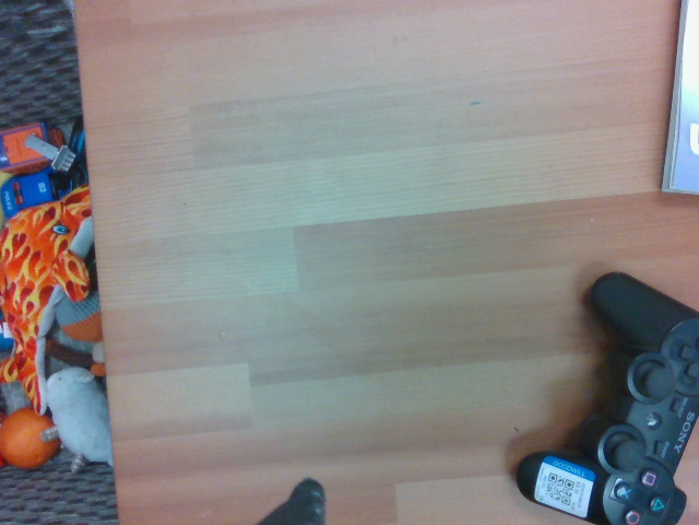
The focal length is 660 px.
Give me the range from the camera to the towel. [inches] Not in the image
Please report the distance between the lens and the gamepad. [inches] 15.4
